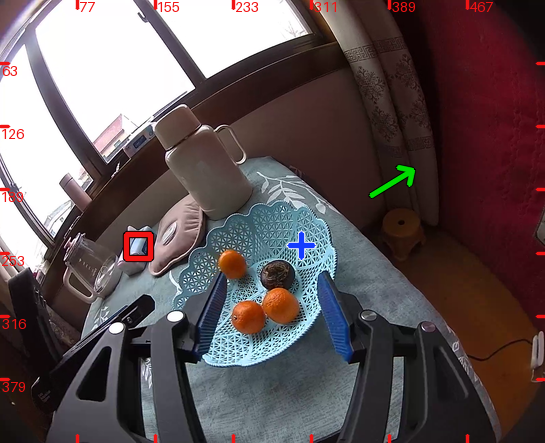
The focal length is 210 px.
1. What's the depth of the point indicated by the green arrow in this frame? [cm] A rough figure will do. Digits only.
72
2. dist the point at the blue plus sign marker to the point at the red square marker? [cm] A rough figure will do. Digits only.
45
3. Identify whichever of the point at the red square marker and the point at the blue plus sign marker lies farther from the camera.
point at the red square marker
